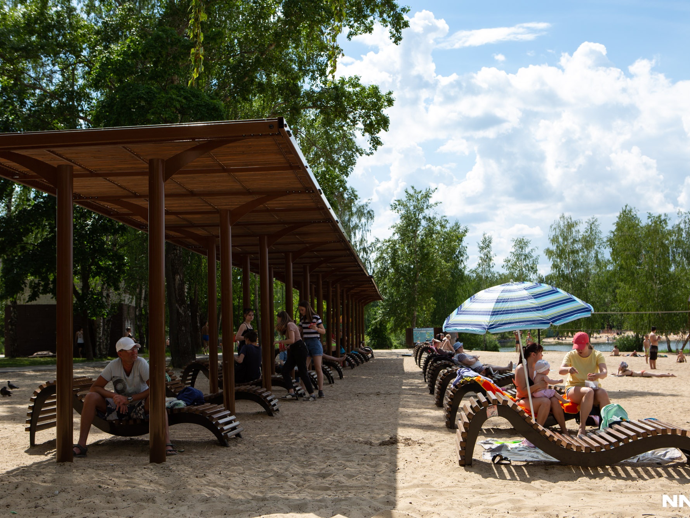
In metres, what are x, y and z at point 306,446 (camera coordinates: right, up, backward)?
(-0.41, -1.98, -6.96)

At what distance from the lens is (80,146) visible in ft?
19.9

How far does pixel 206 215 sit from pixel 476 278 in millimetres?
59893

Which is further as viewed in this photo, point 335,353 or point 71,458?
point 335,353

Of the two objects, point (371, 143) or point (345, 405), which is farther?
point (371, 143)

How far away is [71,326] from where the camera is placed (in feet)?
20.6

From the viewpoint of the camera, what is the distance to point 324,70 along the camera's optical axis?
67.2 feet

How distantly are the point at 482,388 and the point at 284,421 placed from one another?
8.70 feet

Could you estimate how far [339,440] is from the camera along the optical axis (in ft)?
24.1

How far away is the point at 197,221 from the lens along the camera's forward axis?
11.1m

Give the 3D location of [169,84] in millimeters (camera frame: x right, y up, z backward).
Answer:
(-4876, 4857, -18357)

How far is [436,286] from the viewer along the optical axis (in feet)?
158

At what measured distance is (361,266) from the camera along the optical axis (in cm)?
1998

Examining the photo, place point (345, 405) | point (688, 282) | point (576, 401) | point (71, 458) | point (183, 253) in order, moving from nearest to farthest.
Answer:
1. point (71, 458)
2. point (576, 401)
3. point (345, 405)
4. point (183, 253)
5. point (688, 282)

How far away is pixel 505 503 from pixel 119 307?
3321cm

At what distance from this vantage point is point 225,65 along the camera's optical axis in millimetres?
19960

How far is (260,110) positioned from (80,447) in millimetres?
17229

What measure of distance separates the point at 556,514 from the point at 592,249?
54.5 metres

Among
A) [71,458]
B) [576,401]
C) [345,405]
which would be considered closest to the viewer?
[71,458]

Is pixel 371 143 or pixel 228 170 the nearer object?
pixel 228 170

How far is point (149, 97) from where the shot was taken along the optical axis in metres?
16.3

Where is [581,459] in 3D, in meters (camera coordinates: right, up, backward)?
(2.06, -1.74, -5.69)

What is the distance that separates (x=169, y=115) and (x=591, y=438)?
42.4ft
